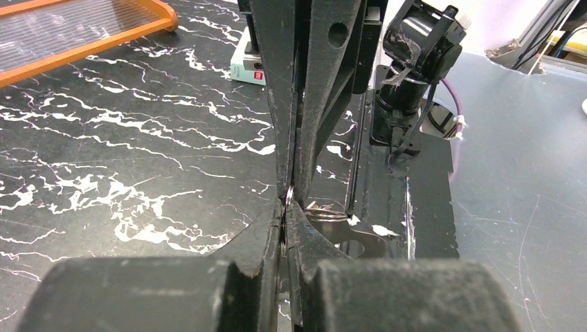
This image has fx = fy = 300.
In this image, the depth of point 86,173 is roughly 32.0 cm.
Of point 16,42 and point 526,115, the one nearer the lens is point 16,42.
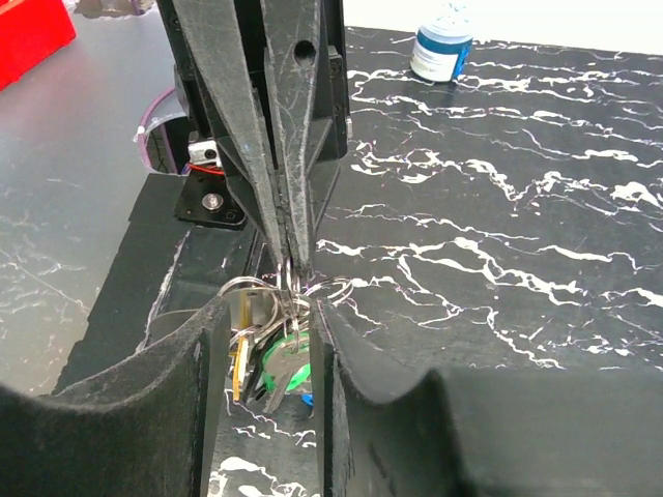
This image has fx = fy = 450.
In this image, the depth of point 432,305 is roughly 38.7 cm.
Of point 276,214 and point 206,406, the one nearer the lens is point 206,406.
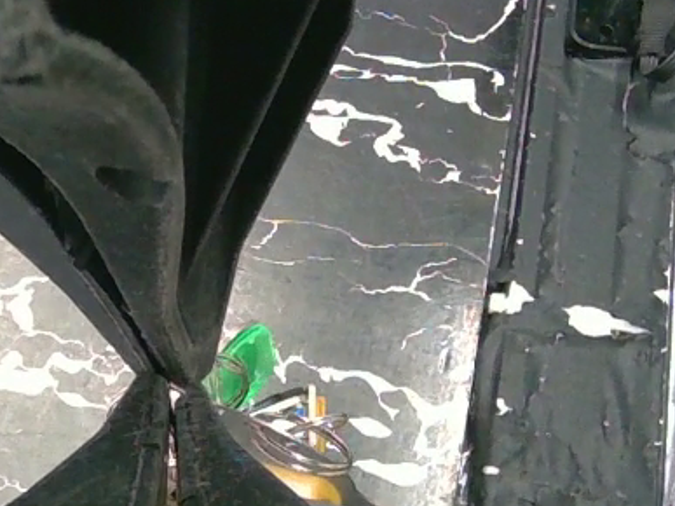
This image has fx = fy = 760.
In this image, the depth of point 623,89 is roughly 37.8 cm.
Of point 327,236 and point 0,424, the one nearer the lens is point 0,424.
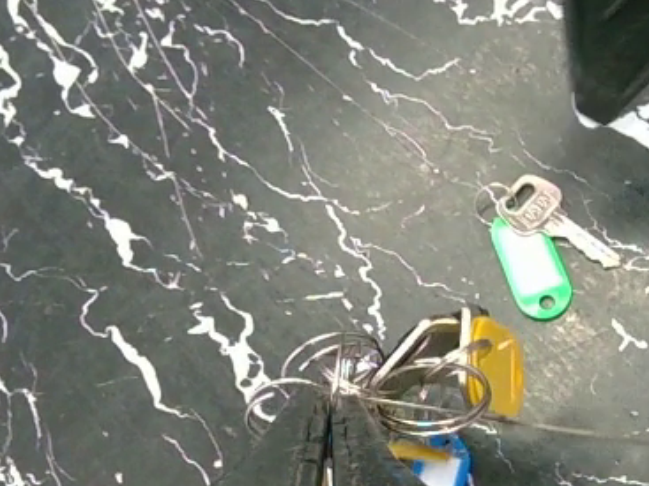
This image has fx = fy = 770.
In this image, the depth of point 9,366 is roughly 39.6 cm.
